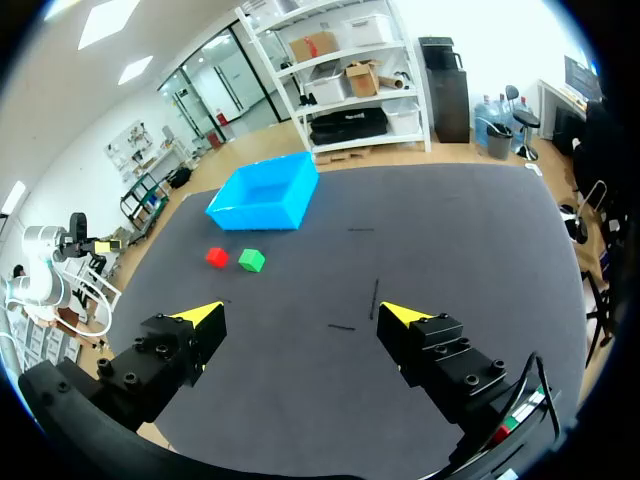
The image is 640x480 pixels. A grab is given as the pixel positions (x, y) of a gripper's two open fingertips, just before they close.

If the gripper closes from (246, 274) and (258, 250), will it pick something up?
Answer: Yes

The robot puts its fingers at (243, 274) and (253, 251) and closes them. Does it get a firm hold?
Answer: Yes

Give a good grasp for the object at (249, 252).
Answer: [[245, 281], [262, 245]]

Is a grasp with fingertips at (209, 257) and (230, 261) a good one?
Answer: Yes

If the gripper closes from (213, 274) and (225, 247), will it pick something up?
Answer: Yes

